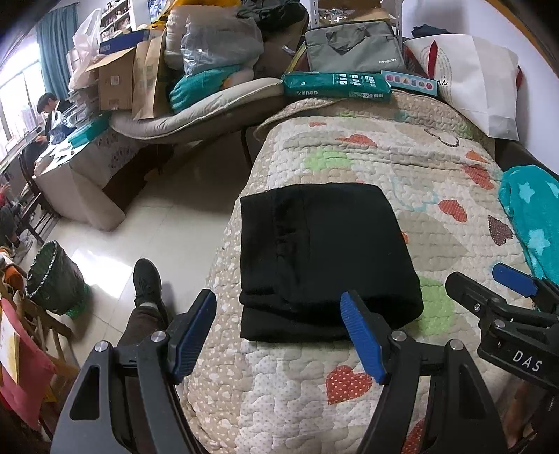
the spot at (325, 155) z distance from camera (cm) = 39.6
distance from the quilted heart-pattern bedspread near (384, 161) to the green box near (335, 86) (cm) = 30.8
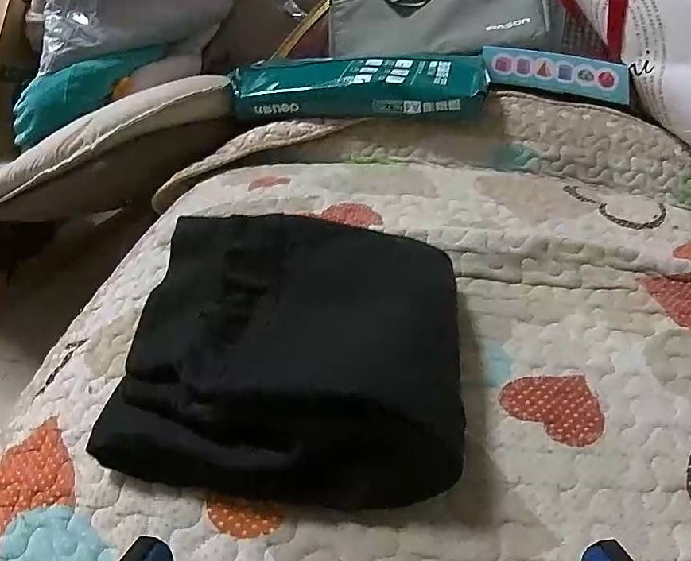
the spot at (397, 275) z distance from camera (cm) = 27.4
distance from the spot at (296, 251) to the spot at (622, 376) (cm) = 21.8
